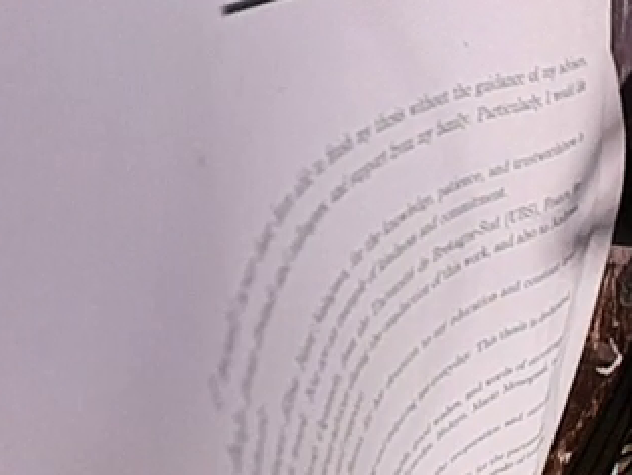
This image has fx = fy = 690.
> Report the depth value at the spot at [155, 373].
roughly 0.100 m
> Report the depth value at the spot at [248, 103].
roughly 0.106 m
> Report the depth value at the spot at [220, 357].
roughly 0.109 m
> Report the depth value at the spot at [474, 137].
roughly 0.153 m
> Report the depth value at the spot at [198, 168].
roughly 0.101 m
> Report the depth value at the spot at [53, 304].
roughly 0.086 m
